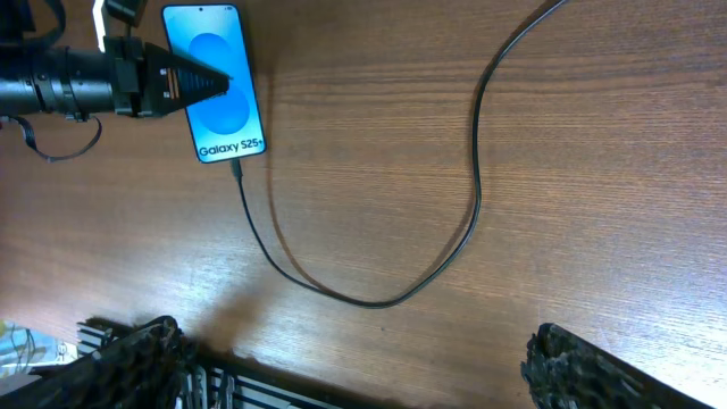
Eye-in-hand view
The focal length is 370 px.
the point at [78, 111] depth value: 0.33m
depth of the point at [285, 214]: 0.43m
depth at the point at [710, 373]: 0.28m
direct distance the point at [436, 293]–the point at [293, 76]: 0.28m
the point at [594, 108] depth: 0.29m
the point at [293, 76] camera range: 0.41m
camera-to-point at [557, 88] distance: 0.30m
